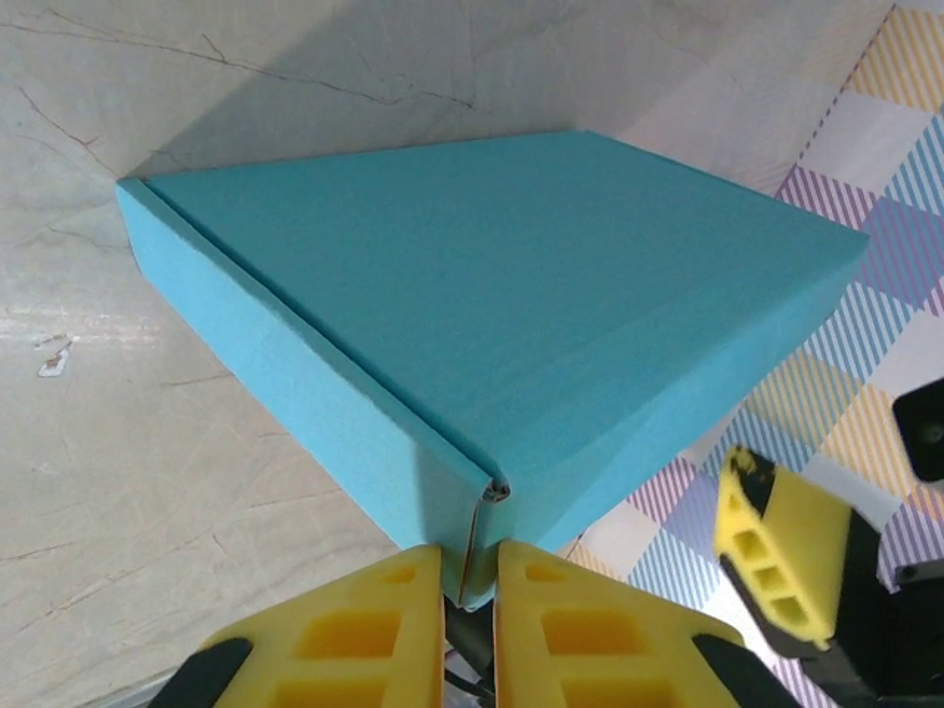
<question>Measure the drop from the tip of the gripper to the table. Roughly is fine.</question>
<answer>5 inches</answer>
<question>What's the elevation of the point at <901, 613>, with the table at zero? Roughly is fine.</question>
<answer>8 inches</answer>
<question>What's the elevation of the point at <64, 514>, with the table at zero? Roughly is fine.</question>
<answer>0 inches</answer>
